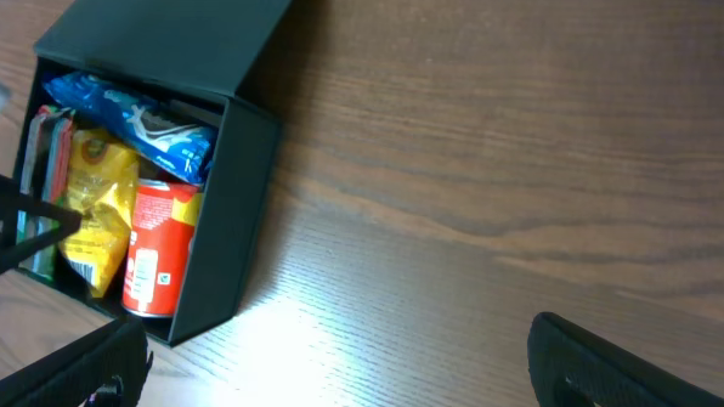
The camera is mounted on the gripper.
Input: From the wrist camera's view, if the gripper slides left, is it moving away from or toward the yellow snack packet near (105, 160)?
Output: toward
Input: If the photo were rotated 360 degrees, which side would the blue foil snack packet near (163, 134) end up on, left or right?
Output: left
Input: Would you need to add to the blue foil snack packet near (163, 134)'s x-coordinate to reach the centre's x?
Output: yes
